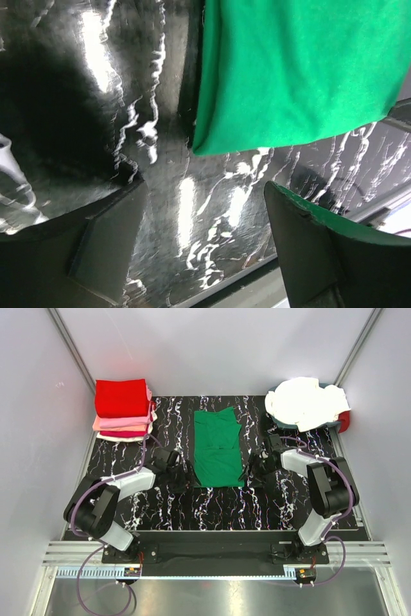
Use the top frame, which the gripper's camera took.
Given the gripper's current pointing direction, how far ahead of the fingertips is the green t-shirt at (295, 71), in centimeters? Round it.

That'd be 5 centimeters.

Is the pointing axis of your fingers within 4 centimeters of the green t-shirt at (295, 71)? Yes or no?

No.

